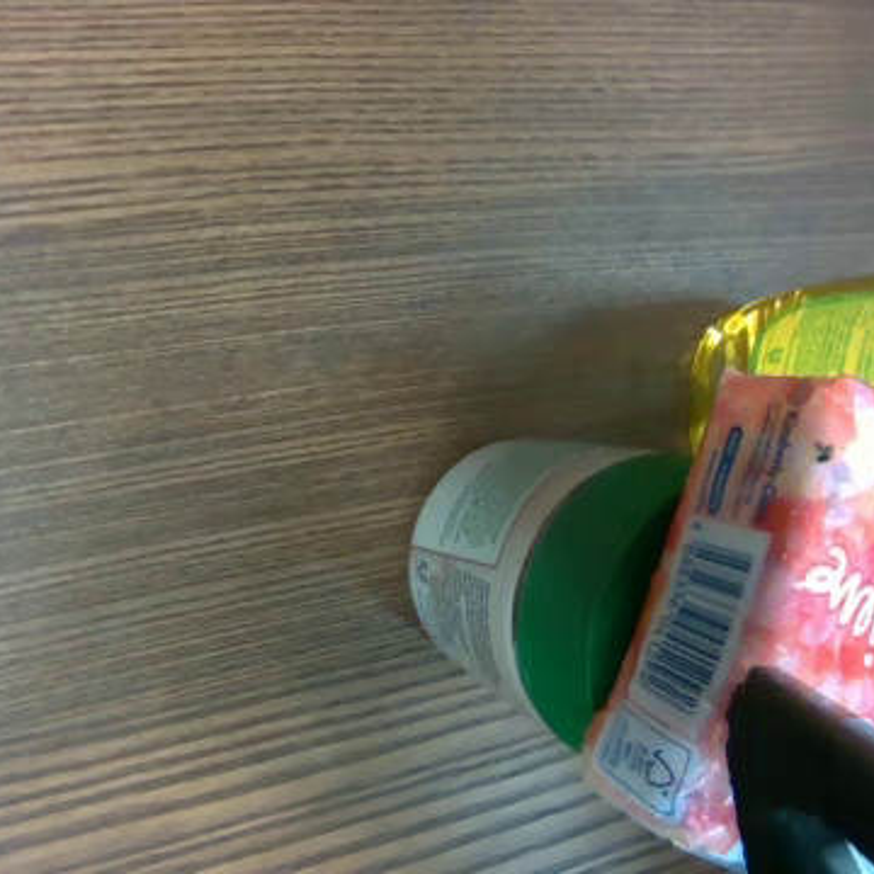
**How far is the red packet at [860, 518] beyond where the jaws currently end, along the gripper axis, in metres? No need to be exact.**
0.03 metres.

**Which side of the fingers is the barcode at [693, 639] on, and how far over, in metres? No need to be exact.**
0.06 metres right.

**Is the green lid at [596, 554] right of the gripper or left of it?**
Right.

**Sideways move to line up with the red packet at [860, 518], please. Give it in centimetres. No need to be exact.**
8 centimetres right.

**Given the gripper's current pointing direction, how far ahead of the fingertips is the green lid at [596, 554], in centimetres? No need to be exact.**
5 centimetres.

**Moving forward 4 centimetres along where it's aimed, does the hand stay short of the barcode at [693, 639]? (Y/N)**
N.

